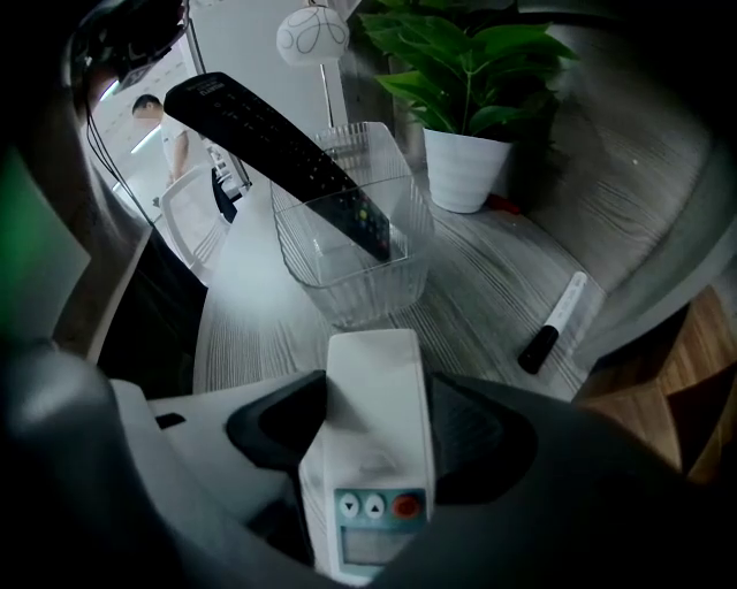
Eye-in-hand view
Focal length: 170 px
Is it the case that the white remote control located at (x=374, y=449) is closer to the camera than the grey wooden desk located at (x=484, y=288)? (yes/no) yes
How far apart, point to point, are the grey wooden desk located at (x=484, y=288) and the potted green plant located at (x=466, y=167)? 13.2 cm
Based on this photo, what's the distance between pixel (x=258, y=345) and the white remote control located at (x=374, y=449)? 12.4 cm
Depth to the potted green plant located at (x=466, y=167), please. 15.2 cm
